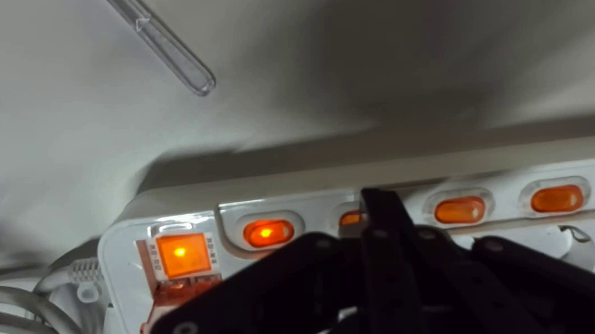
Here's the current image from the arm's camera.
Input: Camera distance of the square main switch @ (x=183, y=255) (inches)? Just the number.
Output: 7.2
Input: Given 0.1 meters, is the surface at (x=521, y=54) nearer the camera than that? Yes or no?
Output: no
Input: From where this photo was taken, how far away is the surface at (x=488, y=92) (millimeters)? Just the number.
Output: 199
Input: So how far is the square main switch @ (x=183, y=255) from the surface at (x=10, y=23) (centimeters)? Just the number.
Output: 12.6
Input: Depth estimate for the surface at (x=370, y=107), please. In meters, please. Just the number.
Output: 0.200
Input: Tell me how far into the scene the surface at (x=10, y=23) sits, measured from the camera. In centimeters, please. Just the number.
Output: 18.2
